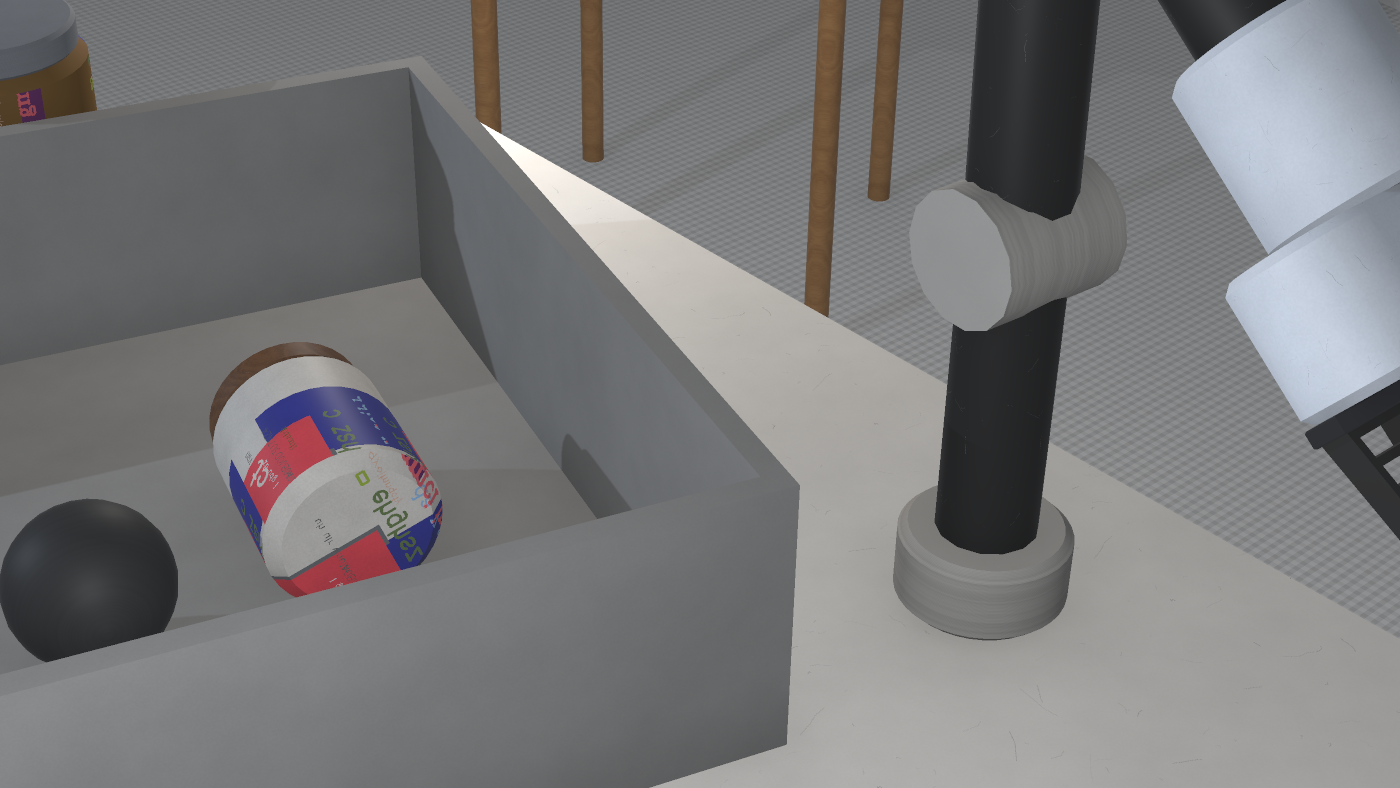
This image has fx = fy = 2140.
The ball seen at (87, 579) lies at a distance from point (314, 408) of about 11.6 centimetres.
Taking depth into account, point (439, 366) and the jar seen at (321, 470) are 20.3 centimetres apart.
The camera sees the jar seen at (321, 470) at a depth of 82.9 centimetres.
